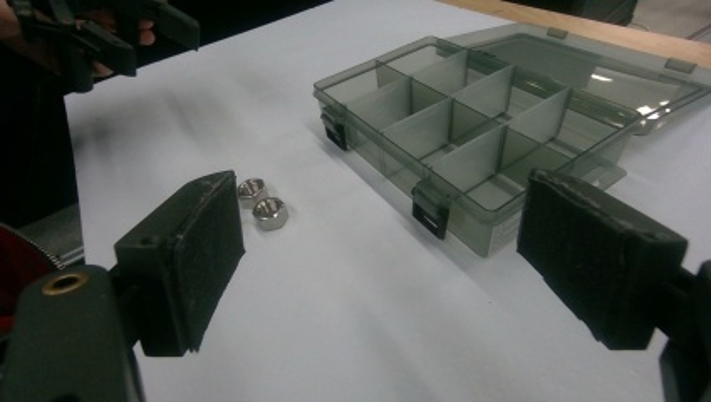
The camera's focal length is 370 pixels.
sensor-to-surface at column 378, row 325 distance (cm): 18.8
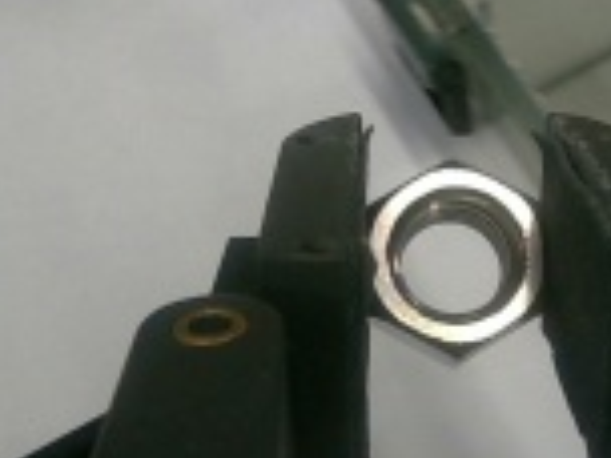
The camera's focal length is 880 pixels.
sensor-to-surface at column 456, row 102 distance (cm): 16.9
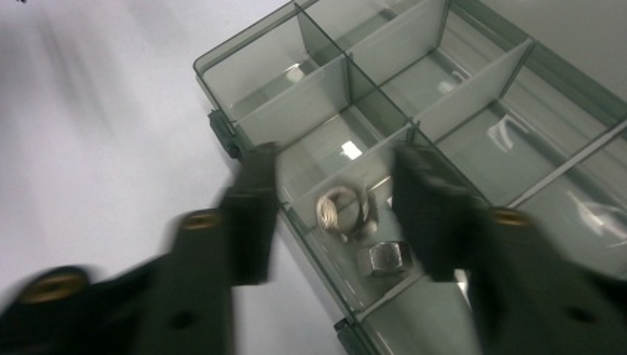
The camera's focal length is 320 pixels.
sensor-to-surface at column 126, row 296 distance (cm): 6.4
